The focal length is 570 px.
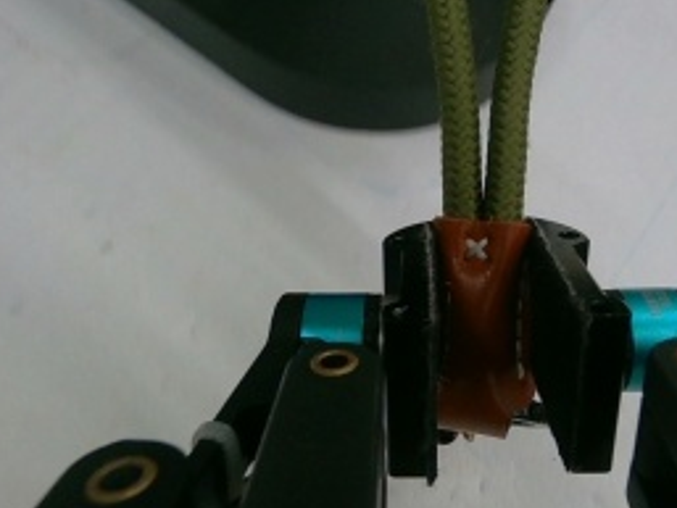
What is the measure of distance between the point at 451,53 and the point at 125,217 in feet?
0.513

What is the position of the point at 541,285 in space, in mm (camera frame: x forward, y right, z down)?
(90, 33, 5)

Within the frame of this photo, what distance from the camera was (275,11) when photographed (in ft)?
0.800

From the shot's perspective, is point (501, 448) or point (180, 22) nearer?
point (501, 448)

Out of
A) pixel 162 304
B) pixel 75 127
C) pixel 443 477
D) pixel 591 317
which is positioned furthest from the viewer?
pixel 75 127

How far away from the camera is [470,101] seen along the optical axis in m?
0.095

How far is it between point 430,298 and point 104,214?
166 mm

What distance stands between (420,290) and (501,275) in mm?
22

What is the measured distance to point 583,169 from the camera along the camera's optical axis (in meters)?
0.224

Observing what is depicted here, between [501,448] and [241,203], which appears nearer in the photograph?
[501,448]

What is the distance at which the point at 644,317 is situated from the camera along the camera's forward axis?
75 mm

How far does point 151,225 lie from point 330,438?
173 mm

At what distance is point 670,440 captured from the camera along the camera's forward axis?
0.059 meters

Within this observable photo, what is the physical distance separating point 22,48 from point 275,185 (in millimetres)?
115

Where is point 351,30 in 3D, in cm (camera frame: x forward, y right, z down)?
(24.1, 0.6, -9.4)

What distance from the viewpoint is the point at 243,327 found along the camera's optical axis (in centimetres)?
20.2

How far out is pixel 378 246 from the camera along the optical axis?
213 millimetres

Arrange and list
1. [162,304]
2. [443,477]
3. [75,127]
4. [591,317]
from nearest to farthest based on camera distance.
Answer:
[591,317] < [443,477] < [162,304] < [75,127]

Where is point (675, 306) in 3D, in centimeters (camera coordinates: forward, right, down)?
(7.5, 4.8, 0.8)

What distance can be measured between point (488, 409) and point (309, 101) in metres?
0.148

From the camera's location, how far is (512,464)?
0.606 ft

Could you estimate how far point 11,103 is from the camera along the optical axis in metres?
0.233

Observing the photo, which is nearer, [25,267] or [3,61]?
[25,267]
